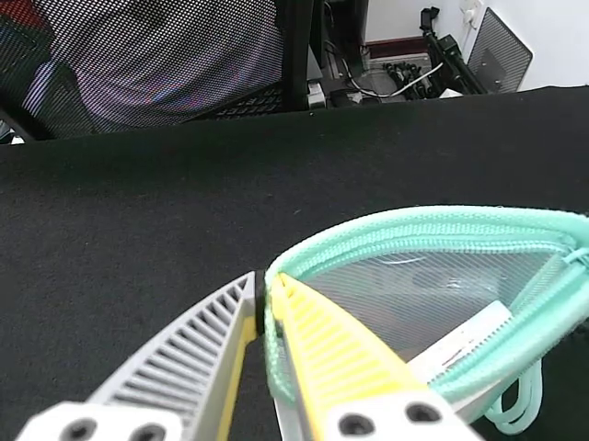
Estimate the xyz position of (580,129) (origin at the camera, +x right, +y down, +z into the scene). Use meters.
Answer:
(0.231, -0.080, 0.336)

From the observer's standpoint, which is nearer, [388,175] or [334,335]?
[334,335]

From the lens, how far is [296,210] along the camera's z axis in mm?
348

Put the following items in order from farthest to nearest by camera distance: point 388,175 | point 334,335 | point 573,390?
point 388,175 → point 573,390 → point 334,335

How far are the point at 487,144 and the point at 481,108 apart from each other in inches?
1.56

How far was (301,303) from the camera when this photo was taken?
122mm

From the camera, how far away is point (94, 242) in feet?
1.23

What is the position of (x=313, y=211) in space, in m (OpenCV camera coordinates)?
(0.017, -0.014, 0.344)

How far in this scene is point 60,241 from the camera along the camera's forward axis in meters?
0.38

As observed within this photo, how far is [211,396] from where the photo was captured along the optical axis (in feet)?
0.29

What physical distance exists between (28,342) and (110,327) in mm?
72

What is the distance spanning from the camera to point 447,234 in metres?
0.15

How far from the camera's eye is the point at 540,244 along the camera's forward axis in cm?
14.8

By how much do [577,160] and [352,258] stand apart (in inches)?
10.64

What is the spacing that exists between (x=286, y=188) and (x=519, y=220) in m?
0.23

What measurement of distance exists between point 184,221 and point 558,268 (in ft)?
0.95

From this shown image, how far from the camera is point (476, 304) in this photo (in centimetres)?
17.0

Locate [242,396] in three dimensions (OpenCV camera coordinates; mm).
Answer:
(-35, 115, 285)

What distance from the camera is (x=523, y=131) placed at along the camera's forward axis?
344 mm

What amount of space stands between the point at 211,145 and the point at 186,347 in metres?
0.33

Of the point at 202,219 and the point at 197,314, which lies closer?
the point at 197,314

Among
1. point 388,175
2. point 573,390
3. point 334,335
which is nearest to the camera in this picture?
point 334,335

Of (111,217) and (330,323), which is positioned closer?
(330,323)
